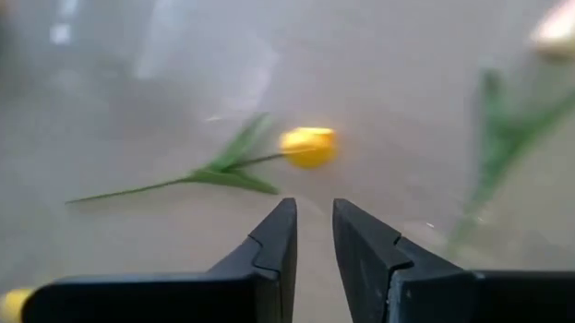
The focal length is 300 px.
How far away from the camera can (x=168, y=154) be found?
32.4cm

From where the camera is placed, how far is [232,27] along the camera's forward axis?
0.989ft

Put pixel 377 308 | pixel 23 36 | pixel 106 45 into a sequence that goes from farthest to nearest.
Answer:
pixel 23 36 > pixel 106 45 > pixel 377 308

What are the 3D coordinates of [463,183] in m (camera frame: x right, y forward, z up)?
(0.145, 0.243, -0.018)

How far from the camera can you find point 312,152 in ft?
0.812

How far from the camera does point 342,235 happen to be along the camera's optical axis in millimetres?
89

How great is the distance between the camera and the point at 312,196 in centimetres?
28.0

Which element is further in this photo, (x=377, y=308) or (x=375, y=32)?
(x=375, y=32)

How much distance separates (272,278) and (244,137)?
0.824 feet

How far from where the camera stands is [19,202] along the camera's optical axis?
0.393 metres

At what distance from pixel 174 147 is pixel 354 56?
0.205 meters

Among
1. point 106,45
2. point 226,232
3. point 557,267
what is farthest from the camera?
point 106,45

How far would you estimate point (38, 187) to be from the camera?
1.256 ft

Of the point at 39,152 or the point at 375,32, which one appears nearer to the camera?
the point at 375,32

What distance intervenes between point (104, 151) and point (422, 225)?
13.73 inches

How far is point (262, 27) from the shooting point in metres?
0.292

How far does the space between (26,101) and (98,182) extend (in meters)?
0.158

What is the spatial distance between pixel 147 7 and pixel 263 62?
0.157 metres

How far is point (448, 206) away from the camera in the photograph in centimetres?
24.6

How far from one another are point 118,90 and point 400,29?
0.306 m

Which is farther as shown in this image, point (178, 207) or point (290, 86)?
point (178, 207)

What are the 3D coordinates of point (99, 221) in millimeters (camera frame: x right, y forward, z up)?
(-222, 353, -70)

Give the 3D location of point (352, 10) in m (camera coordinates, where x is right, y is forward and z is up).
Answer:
(0.059, 0.268, 0.137)
